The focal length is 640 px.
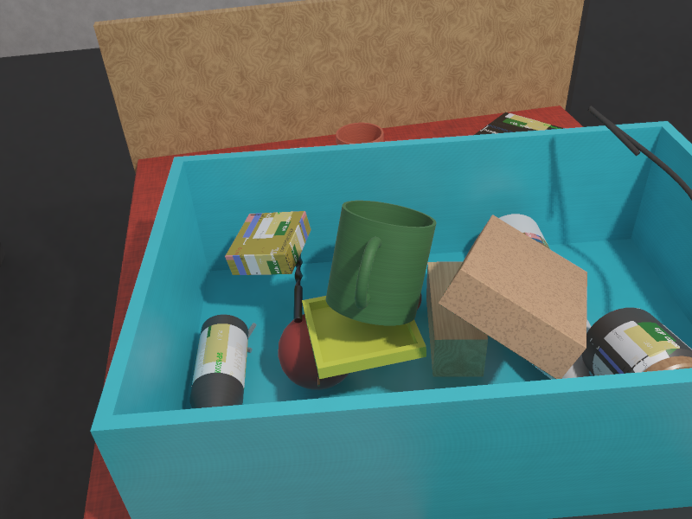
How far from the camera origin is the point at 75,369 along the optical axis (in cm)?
171.3

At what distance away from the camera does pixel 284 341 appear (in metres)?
0.656

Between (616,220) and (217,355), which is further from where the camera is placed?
(616,220)

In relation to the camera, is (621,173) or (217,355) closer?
(217,355)

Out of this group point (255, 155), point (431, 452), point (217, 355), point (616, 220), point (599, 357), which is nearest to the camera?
point (431, 452)

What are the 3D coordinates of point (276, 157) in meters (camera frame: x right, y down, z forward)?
(-0.083, -0.121, 0.763)

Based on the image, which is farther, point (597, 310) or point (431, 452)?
point (597, 310)

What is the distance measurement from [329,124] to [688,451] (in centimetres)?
81.1

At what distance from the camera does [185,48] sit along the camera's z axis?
3.366 ft

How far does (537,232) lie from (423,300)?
161mm

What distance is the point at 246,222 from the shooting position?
2.441 feet

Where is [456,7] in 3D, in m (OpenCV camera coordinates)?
(0.184, -0.420, 1.067)

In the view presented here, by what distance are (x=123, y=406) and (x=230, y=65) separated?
2.346ft

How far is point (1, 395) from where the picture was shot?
5.423 feet

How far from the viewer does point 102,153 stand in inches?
105.83

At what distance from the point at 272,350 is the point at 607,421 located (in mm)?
380

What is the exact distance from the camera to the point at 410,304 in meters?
0.584

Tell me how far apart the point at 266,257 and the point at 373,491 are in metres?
0.275

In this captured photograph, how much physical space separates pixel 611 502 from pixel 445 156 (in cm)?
41.6

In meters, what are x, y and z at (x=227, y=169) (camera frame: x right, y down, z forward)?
(-0.143, -0.107, 0.769)

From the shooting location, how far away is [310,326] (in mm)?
626

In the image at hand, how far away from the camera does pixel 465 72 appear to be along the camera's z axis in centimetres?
114.0

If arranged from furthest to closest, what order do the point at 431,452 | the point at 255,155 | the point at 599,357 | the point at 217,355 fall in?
the point at 255,155, the point at 217,355, the point at 599,357, the point at 431,452
